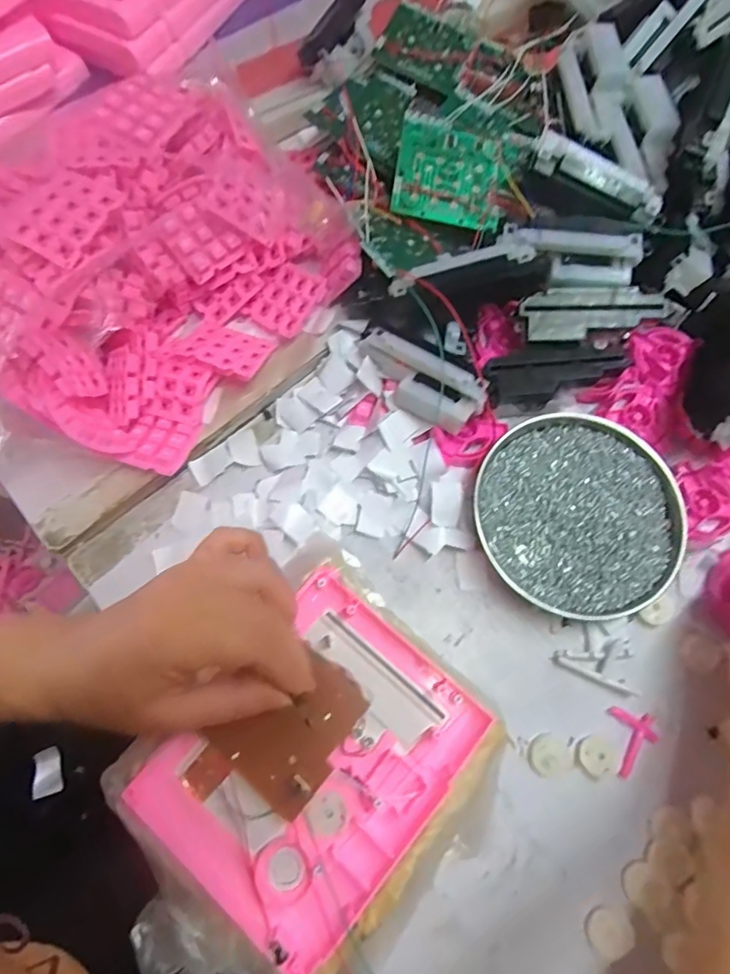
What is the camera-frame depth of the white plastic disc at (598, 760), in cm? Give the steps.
Edge pixels: (595, 735), (595, 780)
Actual size parallel to the image plane ≈ 2.7 cm
Size in pixels = 780 - 735 = 45 px
Focal length ≈ 540 px
Depth = focal length * actual size / size in pixels = 540 * 2.7 / 45 = 32.4 cm
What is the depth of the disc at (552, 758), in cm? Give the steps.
Edge pixels: (526, 755), (572, 755)
Actual size parallel to the image plane ≈ 2.8 cm
Size in pixels = 572 - 526 = 46 px
Depth = focal length * actual size / size in pixels = 540 * 2.8 / 46 = 32.9 cm
